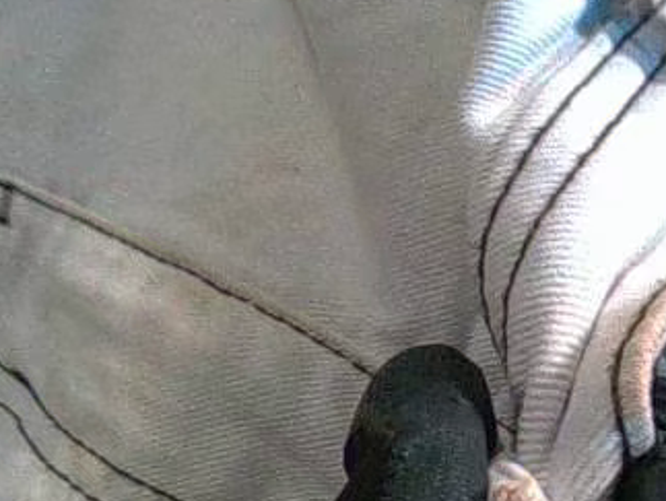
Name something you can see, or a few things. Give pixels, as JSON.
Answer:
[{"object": "jeans", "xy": [170, 147]}]

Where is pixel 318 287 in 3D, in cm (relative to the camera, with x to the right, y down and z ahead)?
(-0.2, 0.5, 10.9)

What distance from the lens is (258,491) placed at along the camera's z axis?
0.11 m

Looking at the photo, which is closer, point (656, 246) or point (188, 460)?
point (656, 246)

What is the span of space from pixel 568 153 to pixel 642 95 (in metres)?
0.01

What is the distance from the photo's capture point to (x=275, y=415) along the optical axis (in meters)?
0.11

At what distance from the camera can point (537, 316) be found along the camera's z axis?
0.08 m

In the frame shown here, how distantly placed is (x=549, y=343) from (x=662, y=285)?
0.048 ft

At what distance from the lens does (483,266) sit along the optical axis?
3.37 inches

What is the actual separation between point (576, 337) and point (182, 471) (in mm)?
64

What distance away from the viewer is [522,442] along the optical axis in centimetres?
7.4

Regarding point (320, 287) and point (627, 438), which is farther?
point (320, 287)

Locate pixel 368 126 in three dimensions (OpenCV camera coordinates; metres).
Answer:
(0.005, -0.016, 0.110)

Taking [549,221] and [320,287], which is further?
[320,287]

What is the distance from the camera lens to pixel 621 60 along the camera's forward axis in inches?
3.65

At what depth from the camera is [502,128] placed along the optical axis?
0.293ft

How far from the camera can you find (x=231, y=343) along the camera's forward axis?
11.3cm
